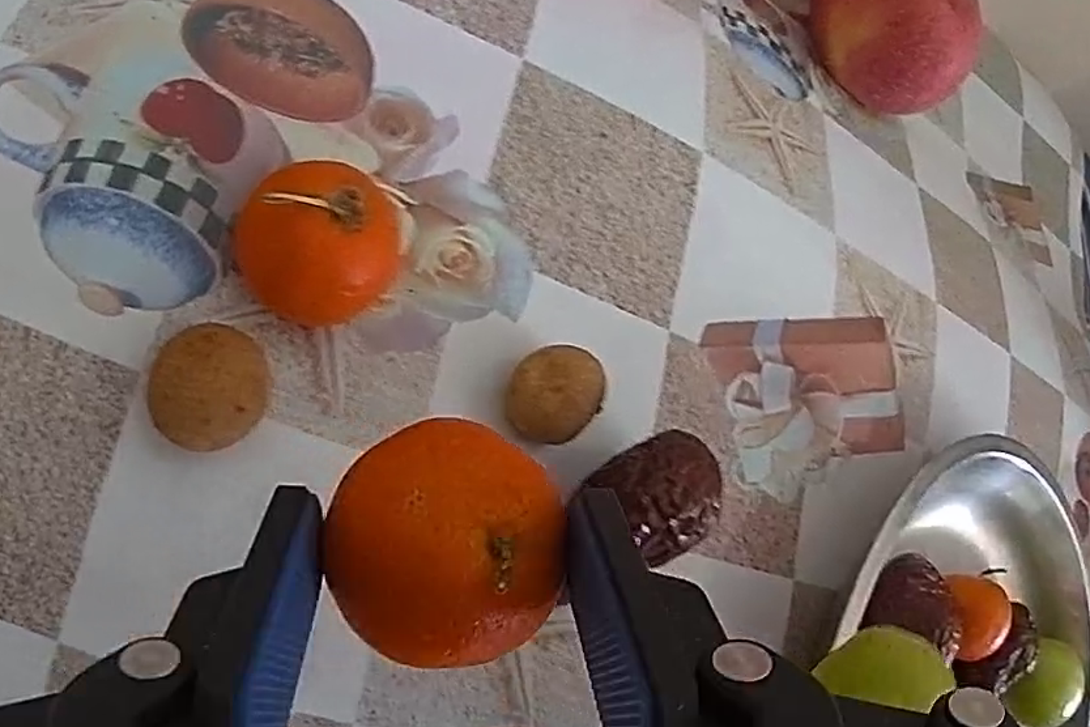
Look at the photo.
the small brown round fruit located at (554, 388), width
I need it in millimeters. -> 24 mm
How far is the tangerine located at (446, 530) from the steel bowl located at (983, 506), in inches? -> 10.6 in
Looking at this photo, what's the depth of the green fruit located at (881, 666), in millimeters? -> 135 mm
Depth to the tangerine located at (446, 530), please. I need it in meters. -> 0.108 m
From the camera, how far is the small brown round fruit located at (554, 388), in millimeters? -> 185 mm
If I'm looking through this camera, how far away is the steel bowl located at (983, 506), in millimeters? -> 258 mm
